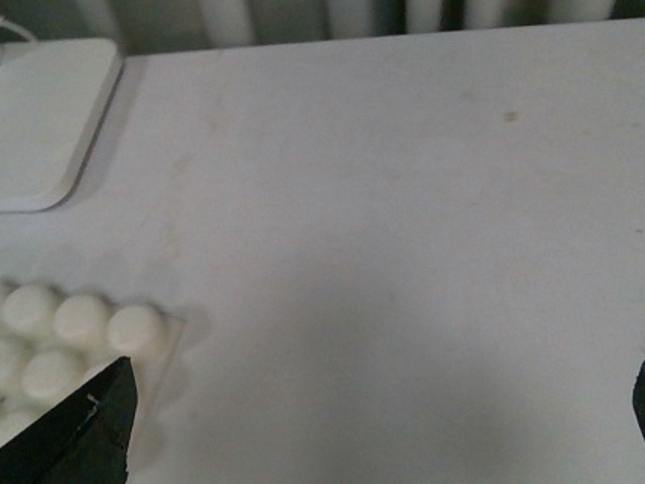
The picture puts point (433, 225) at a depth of 0.344m.
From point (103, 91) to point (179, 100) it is 0.053m.
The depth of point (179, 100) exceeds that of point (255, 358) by 0.140m.
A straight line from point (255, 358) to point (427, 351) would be 0.086m long.
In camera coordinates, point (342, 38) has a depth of 0.498m.
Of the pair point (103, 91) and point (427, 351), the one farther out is point (103, 91).
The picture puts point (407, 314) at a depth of 0.311m.
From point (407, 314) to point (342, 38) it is 0.280m.
